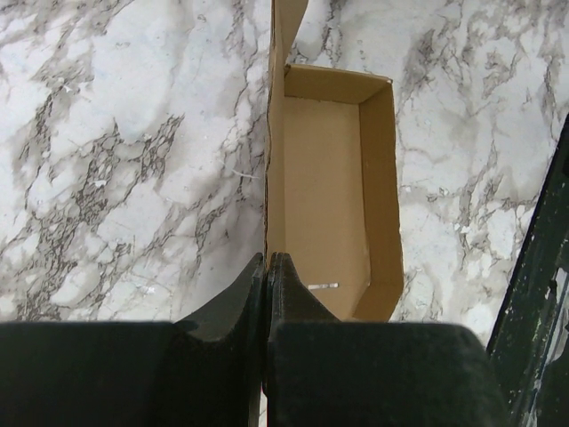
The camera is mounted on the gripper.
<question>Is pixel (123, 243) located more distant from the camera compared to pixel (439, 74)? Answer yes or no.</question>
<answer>no</answer>
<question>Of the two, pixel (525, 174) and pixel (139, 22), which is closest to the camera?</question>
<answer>Pixel (139, 22) is closer to the camera.</answer>
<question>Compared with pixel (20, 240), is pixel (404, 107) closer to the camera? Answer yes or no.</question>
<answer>no</answer>
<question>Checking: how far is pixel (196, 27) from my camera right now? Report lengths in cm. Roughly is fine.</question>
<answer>Its depth is about 33 cm.</answer>
